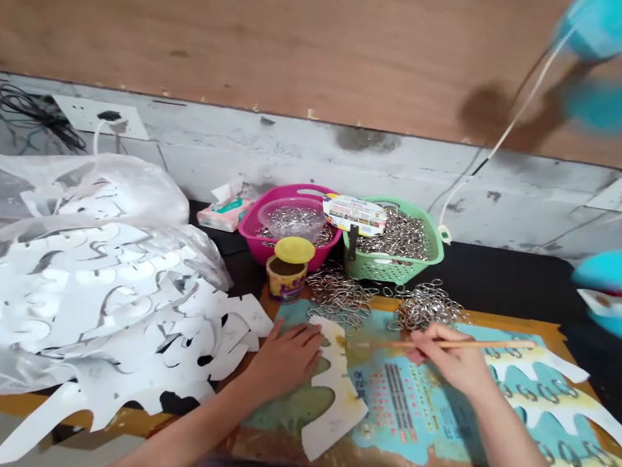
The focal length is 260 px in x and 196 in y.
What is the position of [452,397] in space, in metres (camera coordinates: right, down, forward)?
(0.213, 0.328, 0.359)

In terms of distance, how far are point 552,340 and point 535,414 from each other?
19.4 cm

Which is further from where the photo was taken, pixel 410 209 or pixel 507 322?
pixel 410 209

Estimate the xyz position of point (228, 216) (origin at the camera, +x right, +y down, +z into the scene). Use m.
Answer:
(-0.192, -0.052, 0.626)

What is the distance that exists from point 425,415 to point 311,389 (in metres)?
0.167

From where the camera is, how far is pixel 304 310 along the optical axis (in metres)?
0.466

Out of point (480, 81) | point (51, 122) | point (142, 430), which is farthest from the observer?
point (51, 122)

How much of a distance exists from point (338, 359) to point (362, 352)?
0.042m

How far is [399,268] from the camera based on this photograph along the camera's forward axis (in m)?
0.488

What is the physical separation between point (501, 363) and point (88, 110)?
1.032 metres

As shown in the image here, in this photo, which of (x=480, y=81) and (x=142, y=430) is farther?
(x=480, y=81)

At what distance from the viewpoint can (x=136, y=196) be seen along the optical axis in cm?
50.0

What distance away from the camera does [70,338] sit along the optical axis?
31.3cm

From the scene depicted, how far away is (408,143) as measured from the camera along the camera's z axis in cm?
51.9

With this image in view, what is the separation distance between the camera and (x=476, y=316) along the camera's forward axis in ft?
1.600

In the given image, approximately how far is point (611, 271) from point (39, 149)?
4.912 feet

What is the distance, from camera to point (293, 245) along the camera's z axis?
1.405 feet

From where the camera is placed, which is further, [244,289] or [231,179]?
[231,179]

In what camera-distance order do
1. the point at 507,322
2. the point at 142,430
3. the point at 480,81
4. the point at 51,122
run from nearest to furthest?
1. the point at 142,430
2. the point at 480,81
3. the point at 507,322
4. the point at 51,122

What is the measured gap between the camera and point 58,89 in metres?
0.565

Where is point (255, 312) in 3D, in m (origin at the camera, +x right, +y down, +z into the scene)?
(-0.095, 0.180, 0.442)

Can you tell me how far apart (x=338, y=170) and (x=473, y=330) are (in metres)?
0.519

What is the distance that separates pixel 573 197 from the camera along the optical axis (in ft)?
1.778
